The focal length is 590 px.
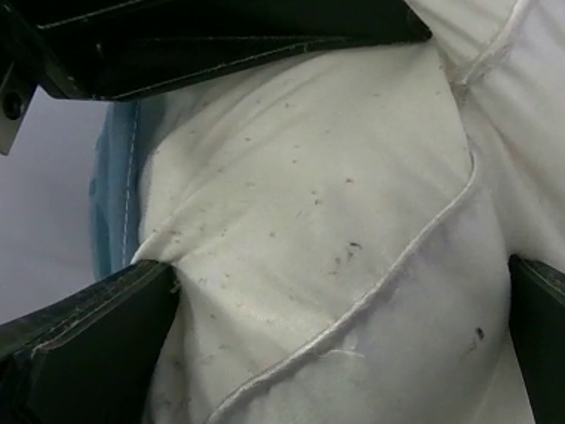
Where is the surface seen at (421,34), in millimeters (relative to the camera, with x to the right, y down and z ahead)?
(30, -38, 121)

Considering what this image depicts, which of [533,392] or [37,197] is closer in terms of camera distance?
[533,392]

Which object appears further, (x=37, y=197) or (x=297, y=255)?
(x=37, y=197)

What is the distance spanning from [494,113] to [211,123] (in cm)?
6.5

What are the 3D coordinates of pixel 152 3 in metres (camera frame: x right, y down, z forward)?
(-0.026, -0.042, 0.118)

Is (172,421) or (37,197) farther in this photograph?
(37,197)

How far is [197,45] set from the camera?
0.13m

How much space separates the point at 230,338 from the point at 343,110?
0.06 meters

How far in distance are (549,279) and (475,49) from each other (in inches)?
2.06

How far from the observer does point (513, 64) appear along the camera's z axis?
0.12 metres

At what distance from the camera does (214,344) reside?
0.13m

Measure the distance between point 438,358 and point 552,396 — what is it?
2.4 centimetres

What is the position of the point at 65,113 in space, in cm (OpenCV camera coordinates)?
(-22.4, -10.3, 62.6)

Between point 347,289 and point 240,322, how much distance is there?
0.02 m

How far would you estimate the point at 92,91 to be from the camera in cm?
13.2

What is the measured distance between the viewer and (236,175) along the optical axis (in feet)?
0.44

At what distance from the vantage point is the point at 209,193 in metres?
0.14

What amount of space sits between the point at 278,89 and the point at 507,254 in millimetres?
65

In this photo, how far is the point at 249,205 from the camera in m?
0.13

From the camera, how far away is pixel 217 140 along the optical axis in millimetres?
138

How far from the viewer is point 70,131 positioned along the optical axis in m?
0.64
